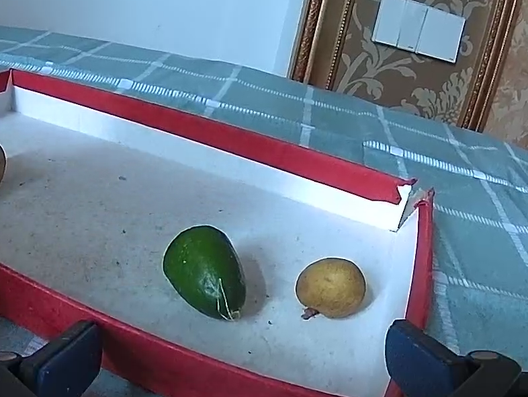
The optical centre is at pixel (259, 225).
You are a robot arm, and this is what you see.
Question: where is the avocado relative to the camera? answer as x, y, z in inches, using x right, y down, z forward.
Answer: (-0.7, 1.0, 7.9)

